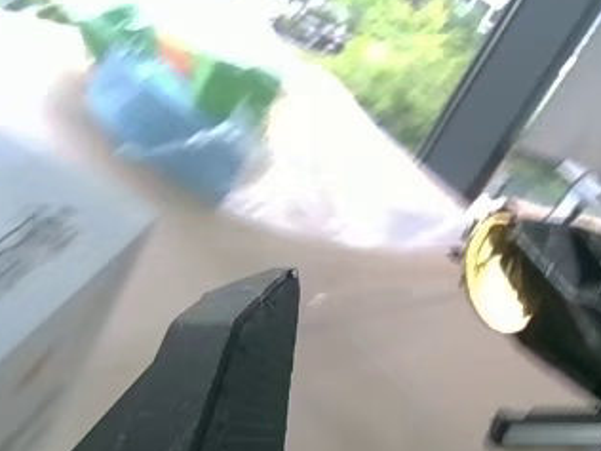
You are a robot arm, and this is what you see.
camera to the spot at pixel (238, 29) distance pls Answer: Close to 22.1 inches.
Depth to the spot at pixel (257, 21), please. Answer: Somewhere near 24.1 inches.
Between the spot at pixel (499, 286) and the spot at pixel (63, 166), which is nearer the lens? Answer: The spot at pixel (499, 286) sits closer.
So how far away from us is the spot at pixel (231, 204) in this picture? Answer: Maybe 21.1 inches.
How far into the scene is the spot at pixel (234, 58), counting from the camera? Answer: Estimated at 20.1 inches.
What's the depth to the spot at pixel (56, 94)? Answer: About 21.9 inches from the camera.
For the log: distance between the spot at pixel (234, 58) and the spot at pixel (257, 21)? Answer: The distance is about 4.5 inches.
